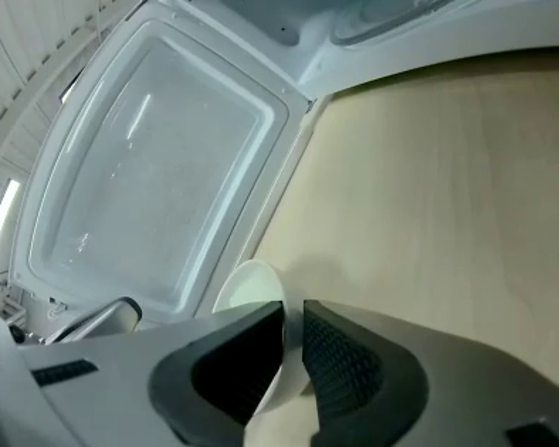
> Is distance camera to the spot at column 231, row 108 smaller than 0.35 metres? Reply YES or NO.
YES.
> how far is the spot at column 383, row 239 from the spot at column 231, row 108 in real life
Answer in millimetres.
Approximately 217 millimetres.
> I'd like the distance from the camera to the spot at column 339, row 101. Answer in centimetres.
Approximately 23.2 centimetres.
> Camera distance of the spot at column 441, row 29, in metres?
Approximately 0.081 metres.
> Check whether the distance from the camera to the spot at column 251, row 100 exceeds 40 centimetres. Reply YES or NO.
NO.
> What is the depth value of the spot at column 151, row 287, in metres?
Approximately 0.231 metres.
